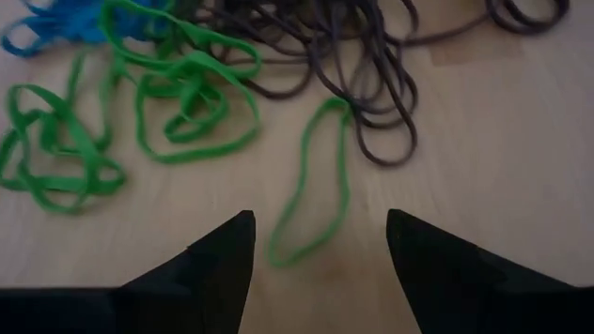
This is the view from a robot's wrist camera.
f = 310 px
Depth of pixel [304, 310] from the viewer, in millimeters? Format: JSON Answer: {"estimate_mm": 117}
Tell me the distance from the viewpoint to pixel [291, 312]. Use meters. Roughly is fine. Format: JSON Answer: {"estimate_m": 0.12}
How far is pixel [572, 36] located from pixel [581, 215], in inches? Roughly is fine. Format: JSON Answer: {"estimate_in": 3}
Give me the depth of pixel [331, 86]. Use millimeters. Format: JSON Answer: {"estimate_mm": 144}
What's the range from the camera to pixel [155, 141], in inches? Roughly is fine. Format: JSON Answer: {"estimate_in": 6}
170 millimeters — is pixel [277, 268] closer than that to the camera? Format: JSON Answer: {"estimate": true}
